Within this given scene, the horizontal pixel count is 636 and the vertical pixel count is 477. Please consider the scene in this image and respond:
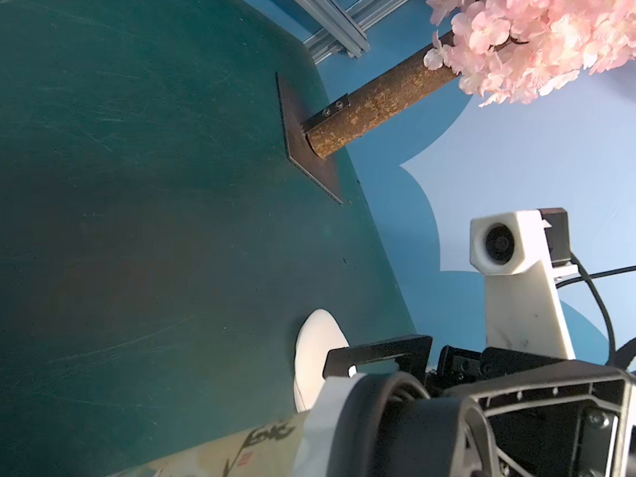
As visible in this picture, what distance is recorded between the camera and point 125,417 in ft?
0.638

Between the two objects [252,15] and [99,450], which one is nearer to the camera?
[99,450]

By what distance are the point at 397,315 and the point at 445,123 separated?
321 mm

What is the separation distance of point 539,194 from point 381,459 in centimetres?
66.6

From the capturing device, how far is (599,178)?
1.935ft

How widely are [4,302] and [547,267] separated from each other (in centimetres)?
25.8

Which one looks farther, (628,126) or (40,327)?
(628,126)

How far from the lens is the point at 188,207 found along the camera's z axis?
281 millimetres

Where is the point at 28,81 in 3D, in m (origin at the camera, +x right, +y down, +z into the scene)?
(-0.152, -0.077, 0.211)

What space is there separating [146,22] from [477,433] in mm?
339

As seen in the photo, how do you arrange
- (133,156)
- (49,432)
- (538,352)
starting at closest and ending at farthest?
1. (49,432)
2. (538,352)
3. (133,156)

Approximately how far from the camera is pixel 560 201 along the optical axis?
61.7 centimetres

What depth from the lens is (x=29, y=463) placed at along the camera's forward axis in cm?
15.7

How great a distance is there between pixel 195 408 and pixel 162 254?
92mm

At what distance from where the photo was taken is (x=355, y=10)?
25.60 inches

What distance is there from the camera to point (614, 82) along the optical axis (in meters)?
0.558

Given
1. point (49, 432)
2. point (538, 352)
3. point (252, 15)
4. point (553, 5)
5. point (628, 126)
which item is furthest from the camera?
point (628, 126)

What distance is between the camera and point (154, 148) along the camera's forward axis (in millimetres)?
271

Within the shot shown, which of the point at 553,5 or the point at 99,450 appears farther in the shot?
the point at 553,5

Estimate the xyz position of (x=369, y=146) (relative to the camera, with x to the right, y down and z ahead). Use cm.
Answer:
(9.7, -15.6, 70.9)

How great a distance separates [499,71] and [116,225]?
0.404 meters

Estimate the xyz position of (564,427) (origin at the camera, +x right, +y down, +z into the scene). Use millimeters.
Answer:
(107, 77, 157)

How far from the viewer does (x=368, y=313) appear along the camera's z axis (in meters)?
0.490
